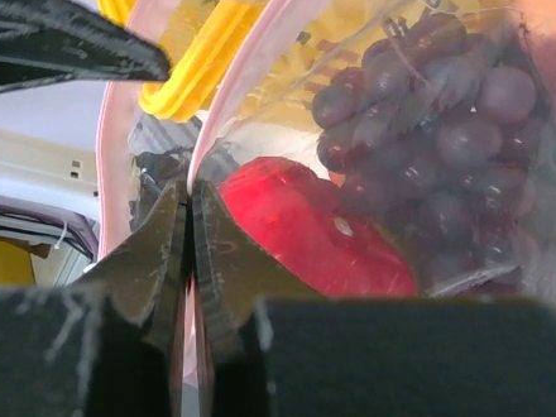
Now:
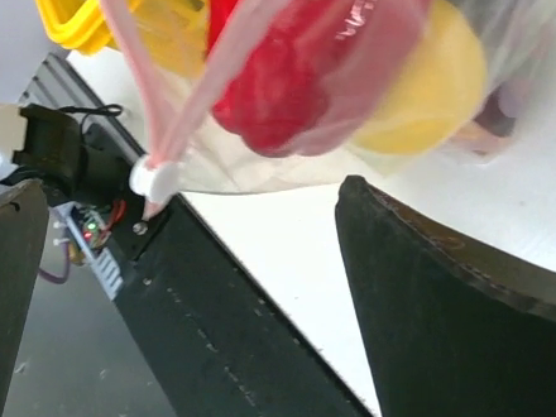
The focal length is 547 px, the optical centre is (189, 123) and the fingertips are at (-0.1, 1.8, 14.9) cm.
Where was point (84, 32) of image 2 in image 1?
[174, 101]
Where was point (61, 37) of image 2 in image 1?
[153, 108]
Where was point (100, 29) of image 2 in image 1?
[189, 97]
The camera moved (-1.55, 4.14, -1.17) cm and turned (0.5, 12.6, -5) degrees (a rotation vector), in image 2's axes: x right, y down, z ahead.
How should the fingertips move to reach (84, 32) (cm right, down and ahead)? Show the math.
Same point in image 1: (174, 101)
Lens distortion: small
With the camera's turn undone = (174, 101) rotated by (-0.5, -12.6, 5) degrees = (53, 99)
Parallax in y = 99 - 32 = 67 px
Pixels from centre = 99 - 123 = -24 px
Depth = (focal length · move down - pixels from centre · move ahead) / parallax = (547 · 4.14 - (-24) · (-1.17)) / 67 = (2264.58 - 28.08) / 67 = 2236.5 / 67 = 33.4 cm
Right of the camera = (x - centre x) · depth / focal length = (84 - 189) · 33.4 / 547 = -6.4 cm
Down from the camera = (y - centre y) · depth / focal length = (32 - 123) · 33.4 / 547 = -5.6 cm
From the fingertips = (right, down, depth) - fingertips = (-6.4, -5.6, 33.4) - (-0.1, 1.8, 14.9) = (-6.3, -7.4, 18.5) cm
Would closing now pinch that exact spot? no
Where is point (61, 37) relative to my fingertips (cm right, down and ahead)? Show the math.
Same point in image 1: (153, 108)
Lens distortion: small
With the camera's turn undone = (153, 108) rotated by (-0.5, -12.6, 5) degrees = (30, 104)
Parallax in y = 104 - 37 = 67 px
Pixels from centre = 104 - 123 = -19 px
Depth = (focal length · move down - pixels from centre · move ahead) / parallax = (547 · 4.14 - (-19) · (-1.17)) / 67 = (2264.58 - 22.23) / 67 = 2242.35 / 67 = 33.5 cm
Right of the camera = (x - centre x) · depth / focal length = (61 - 189) · 33.5 / 547 = -7.8 cm
Down from the camera = (y - centre y) · depth / focal length = (37 - 123) · 33.5 / 547 = -5.3 cm
From the fingertips = (right, down, depth) - fingertips = (-7.8, -5.3, 33.5) - (-0.1, 1.8, 14.9) = (-7.7, -7.1, 18.6) cm
Would closing now pinch that exact spot? no
